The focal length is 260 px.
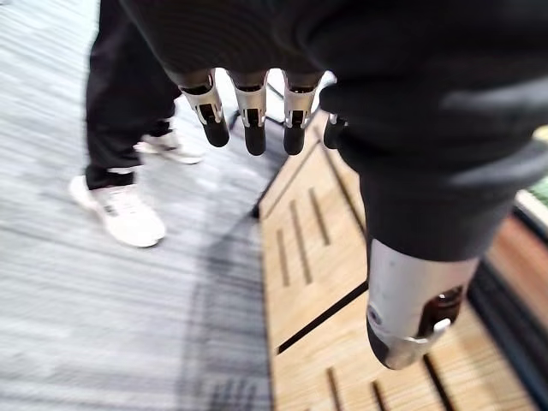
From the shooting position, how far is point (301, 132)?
16.7cm

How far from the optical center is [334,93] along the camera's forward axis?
2.49 inches

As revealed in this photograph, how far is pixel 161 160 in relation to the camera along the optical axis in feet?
2.993

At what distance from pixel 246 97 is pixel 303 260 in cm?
61.1

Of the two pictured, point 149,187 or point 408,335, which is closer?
point 408,335

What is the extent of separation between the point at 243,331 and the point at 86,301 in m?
0.384

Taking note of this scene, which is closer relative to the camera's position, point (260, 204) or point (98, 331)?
point (98, 331)

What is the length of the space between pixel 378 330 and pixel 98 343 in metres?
0.656

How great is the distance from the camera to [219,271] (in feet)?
2.589

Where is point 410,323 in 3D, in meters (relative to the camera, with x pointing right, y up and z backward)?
(0.051, -0.043, -0.101)

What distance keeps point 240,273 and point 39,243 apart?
0.497m

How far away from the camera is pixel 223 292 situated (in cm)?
75.9

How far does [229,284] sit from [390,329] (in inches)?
28.38

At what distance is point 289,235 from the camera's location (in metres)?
0.799

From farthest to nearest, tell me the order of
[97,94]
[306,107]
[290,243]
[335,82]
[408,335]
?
[290,243]
[97,94]
[306,107]
[408,335]
[335,82]

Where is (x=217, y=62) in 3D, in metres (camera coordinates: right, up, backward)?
(-0.019, 0.046, -0.079)

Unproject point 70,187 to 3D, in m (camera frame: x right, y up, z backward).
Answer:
(-0.580, 0.073, -0.714)

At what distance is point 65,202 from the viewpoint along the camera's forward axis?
2.252 ft

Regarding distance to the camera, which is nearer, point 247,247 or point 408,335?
point 408,335

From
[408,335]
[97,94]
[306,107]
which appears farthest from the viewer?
[97,94]

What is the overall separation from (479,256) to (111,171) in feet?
2.654

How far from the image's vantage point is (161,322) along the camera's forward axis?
64.0 cm

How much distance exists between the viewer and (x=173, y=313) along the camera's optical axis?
666 mm
